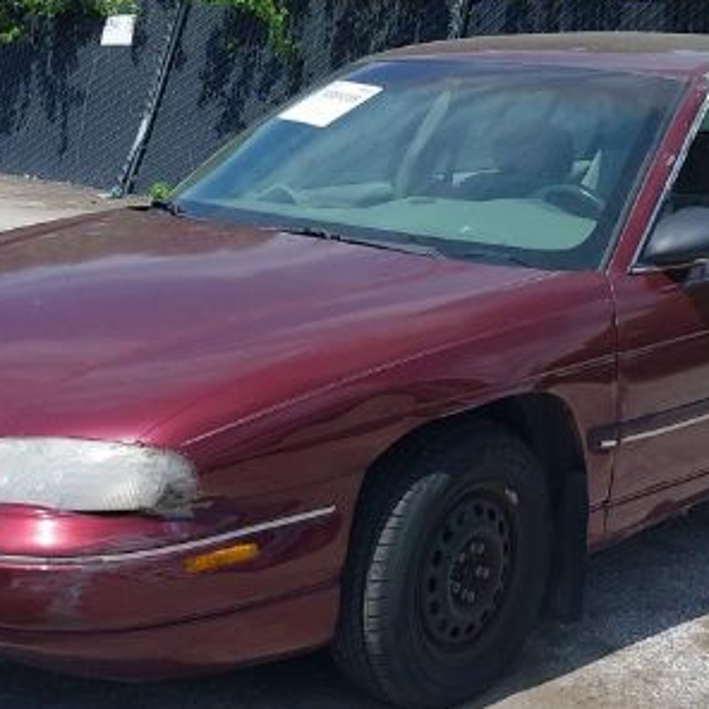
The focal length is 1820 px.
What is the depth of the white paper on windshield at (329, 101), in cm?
570.7
